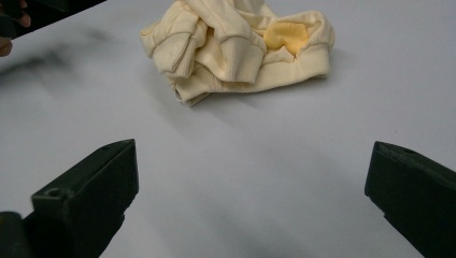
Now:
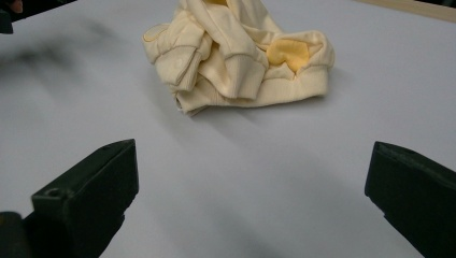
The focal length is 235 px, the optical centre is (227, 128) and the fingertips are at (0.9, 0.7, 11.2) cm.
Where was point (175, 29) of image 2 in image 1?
[170, 18]
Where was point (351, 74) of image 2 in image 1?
[353, 54]
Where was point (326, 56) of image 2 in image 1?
[325, 34]
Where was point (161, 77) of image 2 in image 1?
[158, 68]
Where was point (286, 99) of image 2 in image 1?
[287, 81]
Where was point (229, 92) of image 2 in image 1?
[226, 76]
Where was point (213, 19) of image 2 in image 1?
[206, 5]
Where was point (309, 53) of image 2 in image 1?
[307, 34]
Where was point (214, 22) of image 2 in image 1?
[207, 6]
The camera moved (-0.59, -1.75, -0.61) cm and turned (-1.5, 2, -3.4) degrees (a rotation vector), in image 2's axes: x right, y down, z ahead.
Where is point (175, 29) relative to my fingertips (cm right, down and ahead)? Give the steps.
In image 1: (170, 18)
Lens distortion: small
With the camera's turn undone = (170, 18) rotated by (1.5, -2, 3.4) degrees = (167, 6)
Parallax in y = 6 − 29 = -23 px
Pixels from centre = 6 − 128 = -122 px
Depth = (focal length × move down − pixels from centre × move ahead) ÷ parallax = (235 × (-1.75) − (-122) × (-0.61)) ÷ (-23) = (-411.25 − 74.42) ÷ (-23) = -485.67 ÷ (-23) = 21.1 cm
Right of the camera = (x − centre x) × depth ÷ focal length = (175 − 227) × 21.1 ÷ 235 = -4.7 cm
Down from the camera = (y − centre y) × depth ÷ focal length = (29 − 128) × 21.1 ÷ 235 = -8.9 cm
Offset = (right, down, depth) − fingertips = (-4.7, -8.9, 21.1) − (0.9, 0.7, 11.2) = (-5.6, -9.6, 9.9) cm
Would closing now pinch that exact spot? no
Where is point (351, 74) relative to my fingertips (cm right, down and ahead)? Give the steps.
In image 1: (353, 54)
Lens distortion: small
With the camera's turn undone = (353, 54) rotated by (1.5, -2, 3.4) degrees = (348, 56)
Parallax in y = 56 − 74 = -18 px
Pixels from centre = 56 − 128 = -72 px
Depth = (focal length × move down − pixels from centre × move ahead) ÷ parallax = (235 × (-1.75) − (-72) × (-0.61)) ÷ (-18) = (-411.25 − 43.92) ÷ (-18) = -455.17 ÷ (-18) = 25.3 cm
Right of the camera = (x − centre x) × depth ÷ focal length = (351 − 227) × 25.3 ÷ 235 = 13.3 cm
Down from the camera = (y − centre y) × depth ÷ focal length = (74 − 128) × 25.3 ÷ 235 = -5.8 cm
Offset = (right, down, depth) − fingertips = (13.3, -5.8, 25.3) − (0.9, 0.7, 11.2) = (12.4, -6.5, 14.1) cm
Would closing now pinch that exact spot? no
